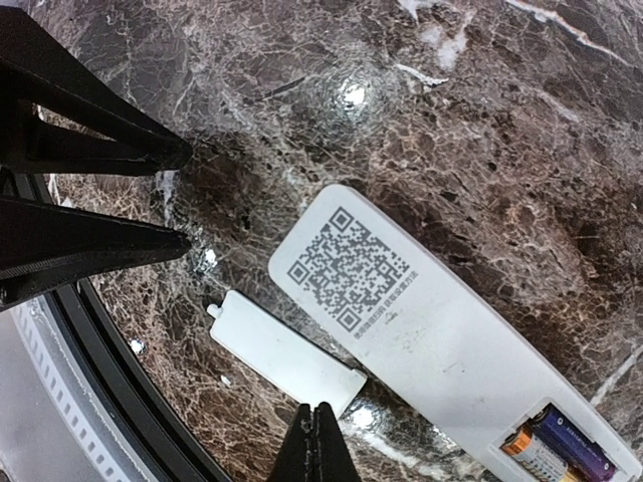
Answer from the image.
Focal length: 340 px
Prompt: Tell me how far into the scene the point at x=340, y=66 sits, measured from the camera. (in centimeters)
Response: 11.3

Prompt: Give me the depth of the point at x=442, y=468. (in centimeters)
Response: 10.4

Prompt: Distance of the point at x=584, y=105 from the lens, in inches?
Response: 3.3

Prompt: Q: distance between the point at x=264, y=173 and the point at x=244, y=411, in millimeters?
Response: 98

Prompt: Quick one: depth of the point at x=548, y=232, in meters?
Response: 0.091

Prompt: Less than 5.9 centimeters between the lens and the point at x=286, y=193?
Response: No.

